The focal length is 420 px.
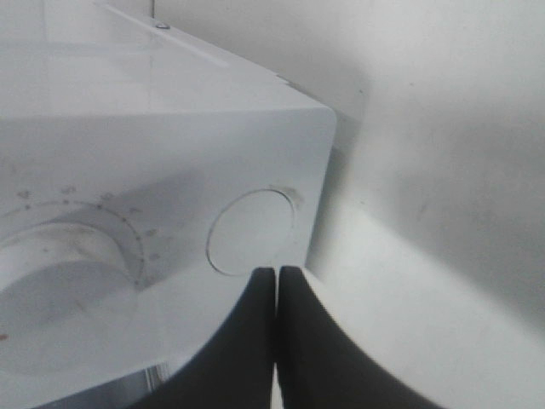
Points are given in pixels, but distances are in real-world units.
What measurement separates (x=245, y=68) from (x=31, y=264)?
0.388ft

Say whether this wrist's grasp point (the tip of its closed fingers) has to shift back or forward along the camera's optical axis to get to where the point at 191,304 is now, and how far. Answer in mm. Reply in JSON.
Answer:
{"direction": "forward", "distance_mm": 29}

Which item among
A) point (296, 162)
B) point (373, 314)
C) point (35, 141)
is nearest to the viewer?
point (35, 141)

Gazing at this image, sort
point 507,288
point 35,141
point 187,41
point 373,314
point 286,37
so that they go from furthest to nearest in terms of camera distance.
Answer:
point 187,41, point 286,37, point 373,314, point 507,288, point 35,141

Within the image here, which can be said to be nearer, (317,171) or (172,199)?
(172,199)

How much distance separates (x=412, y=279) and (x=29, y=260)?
0.387 ft

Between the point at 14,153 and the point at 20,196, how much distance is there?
0.036ft

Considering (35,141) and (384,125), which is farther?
(384,125)

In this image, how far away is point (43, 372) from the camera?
10.9cm

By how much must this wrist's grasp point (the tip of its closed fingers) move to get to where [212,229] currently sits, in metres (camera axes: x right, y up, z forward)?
(-0.020, 0.018, 0.018)

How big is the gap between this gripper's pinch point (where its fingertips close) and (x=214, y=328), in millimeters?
53

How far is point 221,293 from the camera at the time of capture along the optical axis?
0.15 m

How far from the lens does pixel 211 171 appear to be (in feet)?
0.42

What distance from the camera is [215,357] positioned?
7.4cm

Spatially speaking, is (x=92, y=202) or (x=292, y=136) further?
(x=292, y=136)

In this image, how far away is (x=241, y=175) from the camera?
13.5 centimetres

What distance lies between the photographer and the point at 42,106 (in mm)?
102

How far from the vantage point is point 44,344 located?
0.10 m

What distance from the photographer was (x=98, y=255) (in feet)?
0.34

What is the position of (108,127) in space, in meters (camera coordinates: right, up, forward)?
(-0.041, 0.015, 0.106)

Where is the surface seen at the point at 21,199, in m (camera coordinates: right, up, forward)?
(-0.060, -0.003, 0.102)

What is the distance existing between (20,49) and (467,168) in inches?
6.05

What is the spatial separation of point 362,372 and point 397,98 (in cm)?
10.2

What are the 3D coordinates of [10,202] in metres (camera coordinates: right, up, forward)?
(-0.062, -0.003, 0.101)

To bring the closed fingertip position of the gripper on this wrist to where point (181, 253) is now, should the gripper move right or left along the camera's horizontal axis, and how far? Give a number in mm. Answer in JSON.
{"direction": "left", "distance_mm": 29}

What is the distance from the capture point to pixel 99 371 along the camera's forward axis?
0.14 meters
